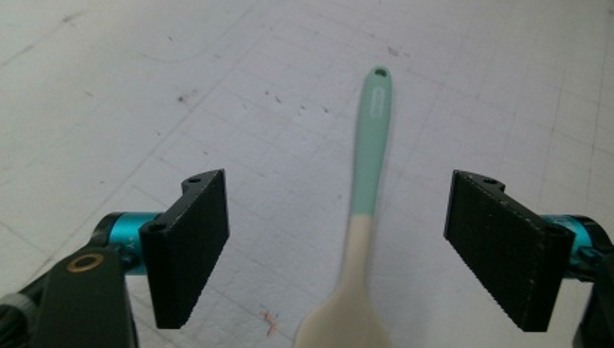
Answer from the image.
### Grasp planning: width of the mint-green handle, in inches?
~0.7 inches

